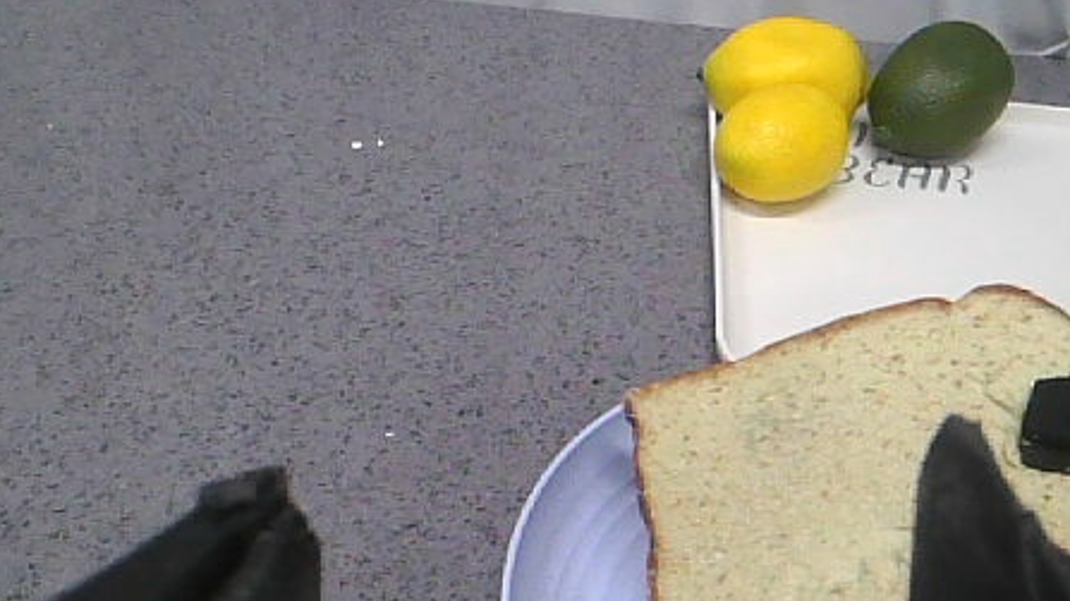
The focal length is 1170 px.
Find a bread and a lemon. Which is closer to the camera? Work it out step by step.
Bread: pixel (774, 458), depth ≈ 35.2 cm
Lemon: pixel (779, 147), depth ≈ 55.9 cm
Depths: 35.2 < 55.9
Closer to the camera: bread
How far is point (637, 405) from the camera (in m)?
0.382
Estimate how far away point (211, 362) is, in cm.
46.6
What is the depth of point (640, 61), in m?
0.706
